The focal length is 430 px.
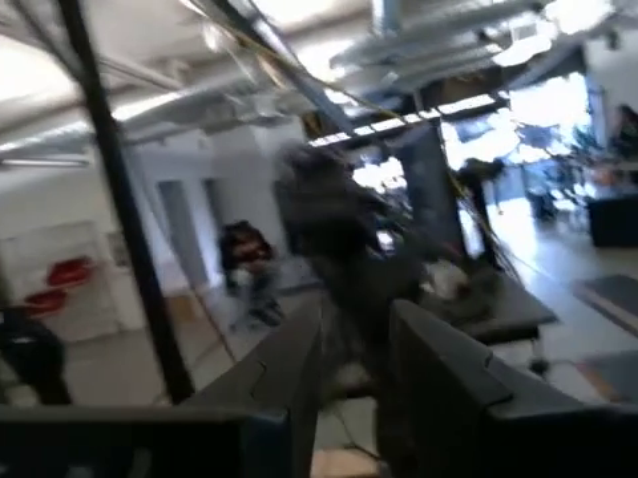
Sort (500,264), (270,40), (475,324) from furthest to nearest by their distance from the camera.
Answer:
(270,40), (500,264), (475,324)

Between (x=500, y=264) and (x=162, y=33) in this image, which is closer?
(x=500, y=264)

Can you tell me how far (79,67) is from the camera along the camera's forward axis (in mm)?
678

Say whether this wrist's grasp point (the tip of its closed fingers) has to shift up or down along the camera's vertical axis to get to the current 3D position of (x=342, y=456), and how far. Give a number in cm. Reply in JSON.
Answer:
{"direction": "down", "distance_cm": 42.8}

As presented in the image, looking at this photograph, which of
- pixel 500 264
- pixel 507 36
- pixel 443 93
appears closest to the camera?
pixel 500 264

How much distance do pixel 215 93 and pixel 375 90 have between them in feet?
6.898

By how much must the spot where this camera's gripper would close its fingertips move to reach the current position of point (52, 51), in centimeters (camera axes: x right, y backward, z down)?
(-40.9, -53.7, -30.1)

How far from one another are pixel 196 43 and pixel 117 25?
2.661 feet

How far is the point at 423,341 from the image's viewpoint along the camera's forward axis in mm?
84

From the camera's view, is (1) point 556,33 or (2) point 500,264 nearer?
(2) point 500,264

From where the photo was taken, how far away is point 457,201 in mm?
955

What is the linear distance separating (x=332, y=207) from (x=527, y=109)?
19.175 feet

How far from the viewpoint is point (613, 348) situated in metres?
2.718

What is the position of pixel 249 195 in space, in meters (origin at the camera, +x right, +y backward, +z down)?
(-0.928, -5.790, -0.574)

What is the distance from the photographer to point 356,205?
0.332 metres

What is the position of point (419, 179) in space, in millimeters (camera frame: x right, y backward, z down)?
(277, -1197, -163)

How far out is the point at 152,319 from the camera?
28.92 inches

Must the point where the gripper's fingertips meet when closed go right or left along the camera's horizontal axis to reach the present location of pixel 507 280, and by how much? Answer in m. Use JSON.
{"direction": "right", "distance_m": 0.564}

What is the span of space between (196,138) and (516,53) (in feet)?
13.495

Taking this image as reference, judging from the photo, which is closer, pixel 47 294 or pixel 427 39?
pixel 427 39

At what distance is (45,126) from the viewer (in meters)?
4.588

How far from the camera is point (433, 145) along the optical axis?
0.993 m

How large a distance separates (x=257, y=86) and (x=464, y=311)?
13.604 feet

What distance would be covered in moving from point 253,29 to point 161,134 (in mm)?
3478

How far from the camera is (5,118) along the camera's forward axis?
177.68 inches

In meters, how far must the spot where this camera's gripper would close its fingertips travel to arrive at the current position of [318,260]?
0.257

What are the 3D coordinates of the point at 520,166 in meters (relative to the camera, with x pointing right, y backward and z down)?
(2.545, -5.463, -0.914)
